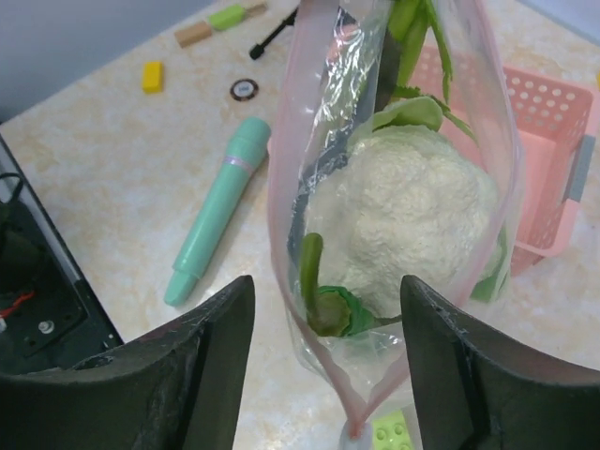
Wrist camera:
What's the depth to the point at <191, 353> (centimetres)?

Around 8.5cm

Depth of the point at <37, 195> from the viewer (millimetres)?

Around 542mm

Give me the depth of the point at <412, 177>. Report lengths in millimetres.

Around 182mm

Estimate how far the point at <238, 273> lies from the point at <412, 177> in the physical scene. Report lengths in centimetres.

Around 30.5cm

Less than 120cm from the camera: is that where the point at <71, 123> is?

Yes

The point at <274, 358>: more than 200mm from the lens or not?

Yes

